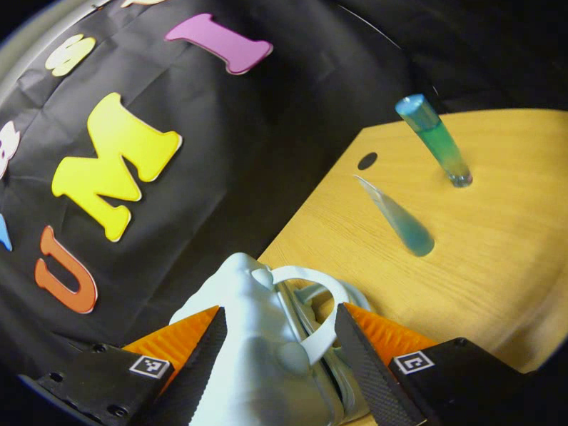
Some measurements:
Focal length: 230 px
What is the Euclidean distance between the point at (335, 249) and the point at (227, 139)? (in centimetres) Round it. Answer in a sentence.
The vector from the point at (335, 249) to the point at (227, 139) has a length of 35cm.
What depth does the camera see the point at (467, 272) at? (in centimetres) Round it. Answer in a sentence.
By my estimate, the point at (467, 272) is 17cm from the camera.
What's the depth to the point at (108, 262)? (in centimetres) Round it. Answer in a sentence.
The estimated depth of the point at (108, 262) from the camera is 46cm.
